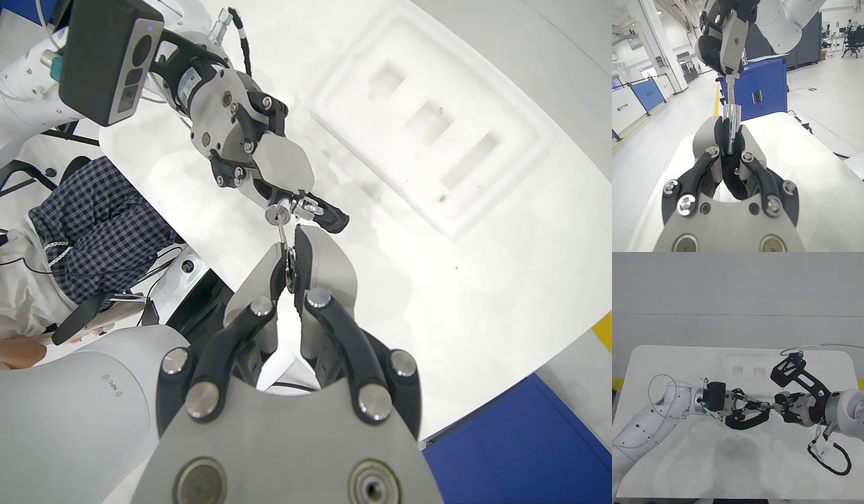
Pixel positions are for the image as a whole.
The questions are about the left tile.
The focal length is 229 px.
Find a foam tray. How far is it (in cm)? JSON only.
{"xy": [497, 105], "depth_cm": 30.9}
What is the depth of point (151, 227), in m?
0.636
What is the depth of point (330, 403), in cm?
5.9
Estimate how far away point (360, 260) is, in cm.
42.2
